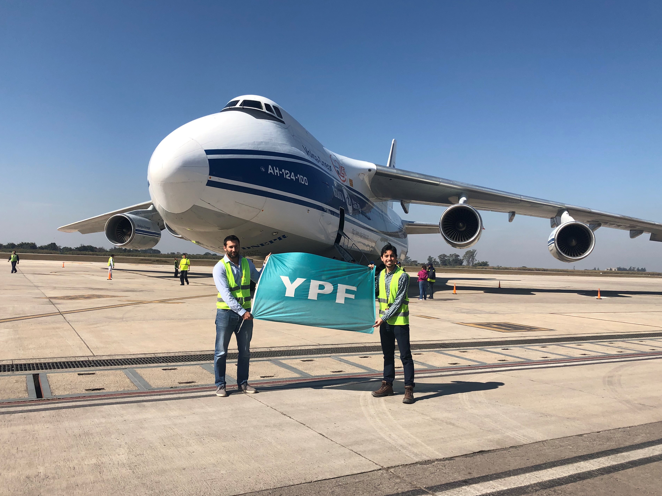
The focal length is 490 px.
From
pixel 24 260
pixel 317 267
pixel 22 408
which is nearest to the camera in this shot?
pixel 22 408

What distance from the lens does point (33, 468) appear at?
3129 millimetres

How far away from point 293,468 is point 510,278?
5144 centimetres

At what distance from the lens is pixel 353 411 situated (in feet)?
15.2

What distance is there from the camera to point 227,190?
11581 mm

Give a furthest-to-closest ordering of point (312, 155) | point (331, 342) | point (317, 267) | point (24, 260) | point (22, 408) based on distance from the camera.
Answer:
point (24, 260) > point (312, 155) > point (331, 342) > point (317, 267) > point (22, 408)

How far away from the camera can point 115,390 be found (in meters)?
5.01

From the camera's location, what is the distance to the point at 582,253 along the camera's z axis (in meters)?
21.5

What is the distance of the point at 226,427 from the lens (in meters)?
4.06

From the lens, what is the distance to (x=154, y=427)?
396 centimetres

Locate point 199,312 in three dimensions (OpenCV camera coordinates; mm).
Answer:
(-3085, 1516, 11419)

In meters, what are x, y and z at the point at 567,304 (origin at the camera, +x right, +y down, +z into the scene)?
(8.96, 2.13, 18.35)

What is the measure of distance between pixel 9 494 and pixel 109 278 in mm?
23030

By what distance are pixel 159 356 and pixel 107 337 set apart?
5.75 feet

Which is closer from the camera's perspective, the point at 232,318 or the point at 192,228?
the point at 232,318

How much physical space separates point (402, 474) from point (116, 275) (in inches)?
1108

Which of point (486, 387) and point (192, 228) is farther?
point (192, 228)

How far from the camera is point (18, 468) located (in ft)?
10.2

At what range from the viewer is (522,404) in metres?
4.98

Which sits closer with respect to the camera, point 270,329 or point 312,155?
point 270,329

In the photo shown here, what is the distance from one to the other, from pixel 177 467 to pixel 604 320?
12940mm

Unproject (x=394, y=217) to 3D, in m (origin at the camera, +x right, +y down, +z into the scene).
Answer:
(3.46, -1.68, 26.27)

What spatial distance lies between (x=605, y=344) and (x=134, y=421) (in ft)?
27.9
